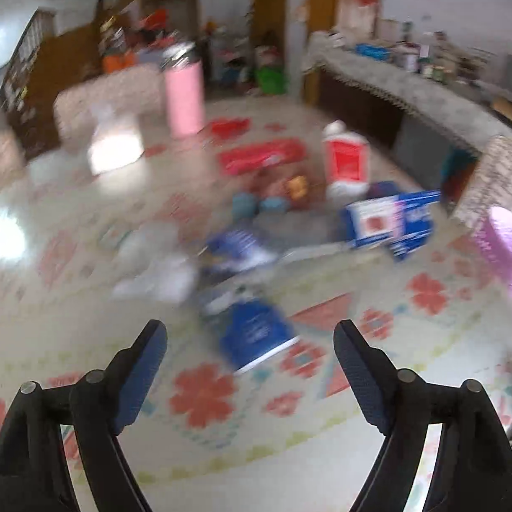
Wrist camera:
greater camera distance (the patterned rug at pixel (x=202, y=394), the crumpled white wrapper) = the crumpled white wrapper
which nearer the red label or the red flat packet = the red label
true distance the patterned rug to the tall pink cylinder at pixel (x=184, y=101) = 18 in
the small blue carton width estimate = 2 in
